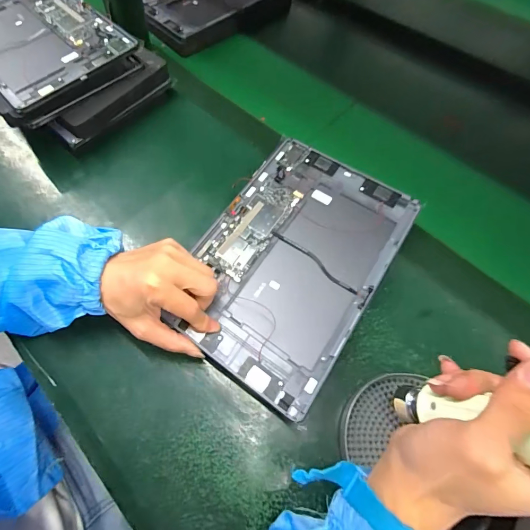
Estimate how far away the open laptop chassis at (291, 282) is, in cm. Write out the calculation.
Endpoints: (343, 164), (226, 374)
Actual size ≈ 24.1 cm
Apparent size = √((343 - 226)² + (374 - 164)²) = 240 px
Focal length ≈ 340 px
Distance = focal length × actual size / apparent size = 340 × 24.1 / 240 = 34.1 cm
